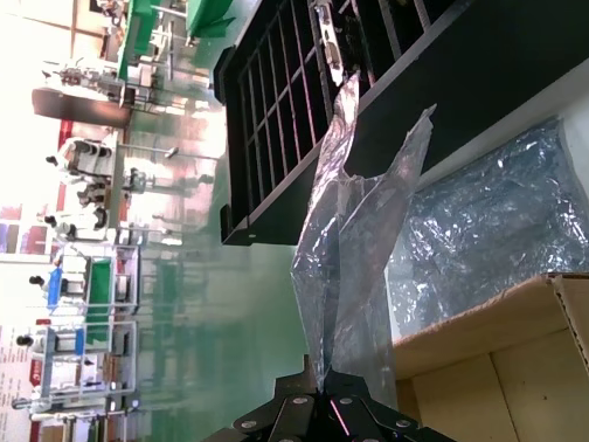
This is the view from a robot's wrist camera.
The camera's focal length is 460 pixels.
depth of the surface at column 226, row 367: 350 centimetres
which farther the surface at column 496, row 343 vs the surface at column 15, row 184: The surface at column 15, row 184
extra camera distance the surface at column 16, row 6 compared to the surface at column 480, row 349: 661 centimetres
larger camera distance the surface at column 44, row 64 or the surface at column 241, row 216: The surface at column 44, row 64
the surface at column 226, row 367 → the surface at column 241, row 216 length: 305 centimetres
